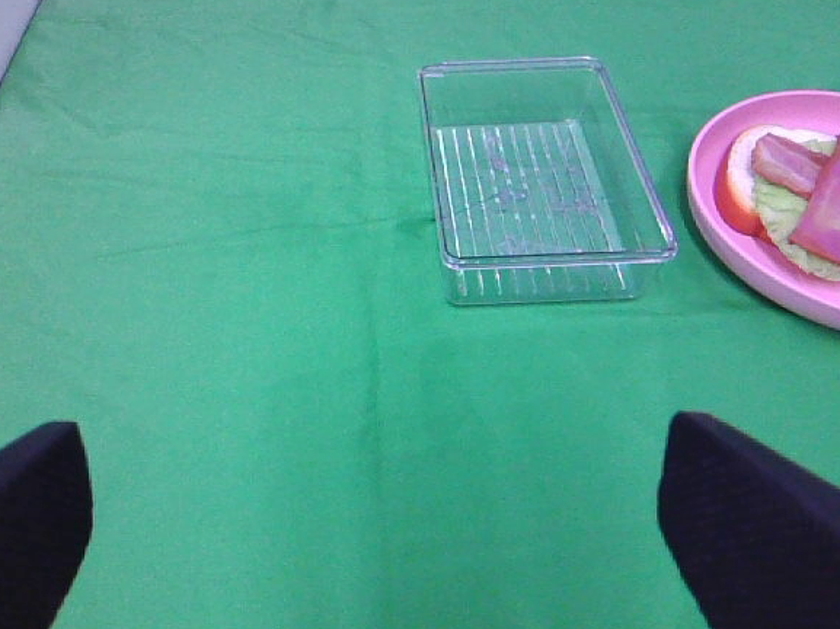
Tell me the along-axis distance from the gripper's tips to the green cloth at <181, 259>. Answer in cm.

Something like 34.6 cm.

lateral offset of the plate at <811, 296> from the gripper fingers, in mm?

For the plate at <811, 296>: 253 mm to the right.

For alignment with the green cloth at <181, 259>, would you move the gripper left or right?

Looks like left.

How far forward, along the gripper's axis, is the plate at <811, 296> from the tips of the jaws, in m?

That'd be 0.278 m.

